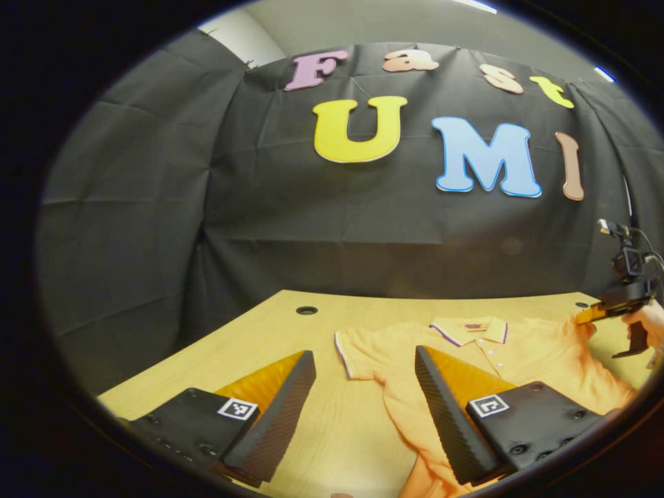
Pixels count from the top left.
Find the distance between the spot at pixel [303, 244] and the camera.
A. 0.790 metres
B. 1.765 metres
C. 1.180 metres
D. 0.528 metres
A
What's farther from the viewpoint: the spot at pixel [292, 326] or the spot at pixel [359, 97]?
A. the spot at pixel [292, 326]
B. the spot at pixel [359, 97]
B
What's nearer the camera in this picture, the spot at pixel [525, 335] or the spot at pixel [178, 228]?
A. the spot at pixel [178, 228]
B. the spot at pixel [525, 335]
B
I'm wondering how far the spot at pixel [178, 228] is from the spot at pixel [303, 244].
A. 0.606 metres
B. 0.962 metres
A
Can you tell if the spot at pixel [371, 131] is more than 0.49 metres away from the camera?
A. Yes
B. No
A
I'd like to know the distance between the spot at pixel [525, 335] and the spot at pixel [292, 326].
A. 0.572 metres
B. 0.152 metres
C. 1.110 metres
D. 0.295 metres
A
distance from camera to the spot at pixel [438, 136]?
A. 0.636 metres
B. 0.453 metres
A
What is the distance between the spot at pixel [371, 131] and the spot at pixel [359, 97], measured point to point?
A. 0.439 metres
B. 0.114 metres
C. 0.224 metres
C
